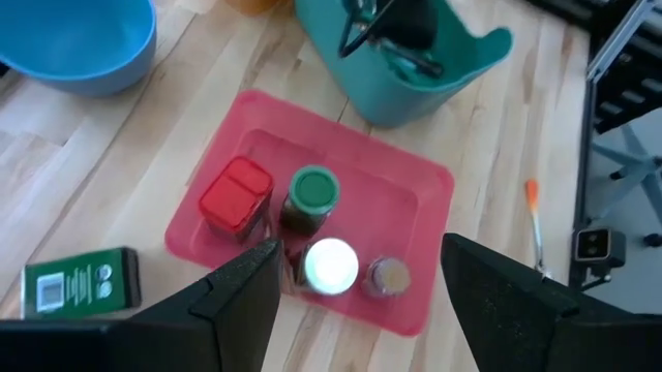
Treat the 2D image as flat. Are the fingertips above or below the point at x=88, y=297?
The fingertips appear above the point at x=88, y=297 in the 2D image.
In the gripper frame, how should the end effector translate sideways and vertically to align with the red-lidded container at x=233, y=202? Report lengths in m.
Move the gripper 0.099 metres left and 0.056 metres down.
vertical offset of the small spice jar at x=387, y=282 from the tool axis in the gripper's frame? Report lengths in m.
The gripper's vertical error to the small spice jar at x=387, y=282, expressed in its own frame, is 0.143 metres down.
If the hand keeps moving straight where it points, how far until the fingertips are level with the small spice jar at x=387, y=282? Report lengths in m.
About 0.182 metres along the axis.
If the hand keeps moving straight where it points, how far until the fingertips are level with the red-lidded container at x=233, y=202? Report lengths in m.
About 0.177 metres along the axis.
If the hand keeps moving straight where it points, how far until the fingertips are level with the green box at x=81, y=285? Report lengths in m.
About 0.151 metres along the axis.
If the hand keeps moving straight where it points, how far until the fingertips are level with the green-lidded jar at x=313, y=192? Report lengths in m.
About 0.172 metres along the axis.
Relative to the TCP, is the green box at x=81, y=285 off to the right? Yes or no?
no
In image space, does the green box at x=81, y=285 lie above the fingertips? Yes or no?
No.
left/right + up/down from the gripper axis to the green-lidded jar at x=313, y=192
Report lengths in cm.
To center the green-lidded jar at x=313, y=192 on the tool axis, the gripper moves 2.8 centimetres left and 4.5 centimetres down.
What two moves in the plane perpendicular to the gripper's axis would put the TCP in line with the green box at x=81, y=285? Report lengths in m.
Aligning the claw with the green box at x=81, y=285 in the end effector's frame takes 0.236 metres left and 0.126 metres down.
